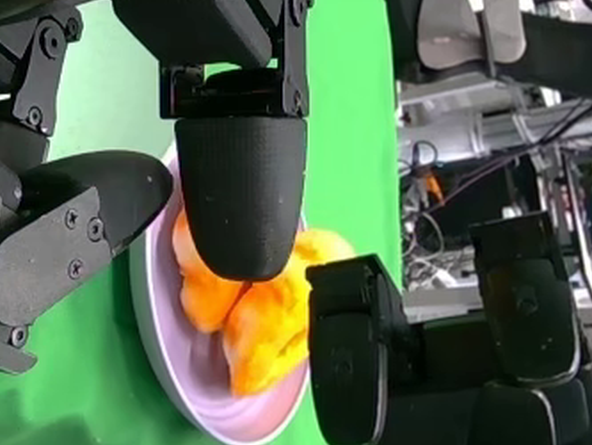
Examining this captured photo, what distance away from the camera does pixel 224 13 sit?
11.3cm

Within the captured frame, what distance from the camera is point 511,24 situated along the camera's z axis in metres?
1.90

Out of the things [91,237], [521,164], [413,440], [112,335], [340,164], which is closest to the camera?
[91,237]

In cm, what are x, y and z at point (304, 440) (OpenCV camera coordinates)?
(0.4, 15.3, 51.8)

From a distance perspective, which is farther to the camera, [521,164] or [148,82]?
[521,164]

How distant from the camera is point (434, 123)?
114.49 inches

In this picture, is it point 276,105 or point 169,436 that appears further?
point 169,436

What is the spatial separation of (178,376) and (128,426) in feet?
0.13

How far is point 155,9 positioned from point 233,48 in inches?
0.62

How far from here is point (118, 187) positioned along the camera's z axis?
0.394ft

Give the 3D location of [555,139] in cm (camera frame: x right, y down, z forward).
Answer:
(98.1, -32.2, 277.6)

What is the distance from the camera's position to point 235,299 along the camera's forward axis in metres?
0.39

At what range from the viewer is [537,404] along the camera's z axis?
20.6cm

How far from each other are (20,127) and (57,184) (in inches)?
0.67

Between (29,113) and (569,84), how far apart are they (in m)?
2.14

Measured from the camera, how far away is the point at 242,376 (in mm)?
391

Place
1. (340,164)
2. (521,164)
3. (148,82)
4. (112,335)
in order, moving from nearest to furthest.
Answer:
(112,335) < (148,82) < (340,164) < (521,164)

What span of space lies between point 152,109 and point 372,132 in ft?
1.32

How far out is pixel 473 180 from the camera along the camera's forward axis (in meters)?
3.12

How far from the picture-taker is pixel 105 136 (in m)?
0.35

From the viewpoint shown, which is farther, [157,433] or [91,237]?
[157,433]

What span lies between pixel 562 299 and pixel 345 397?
7.2 cm

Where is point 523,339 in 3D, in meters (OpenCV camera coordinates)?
(0.064, 0.032, 0.211)
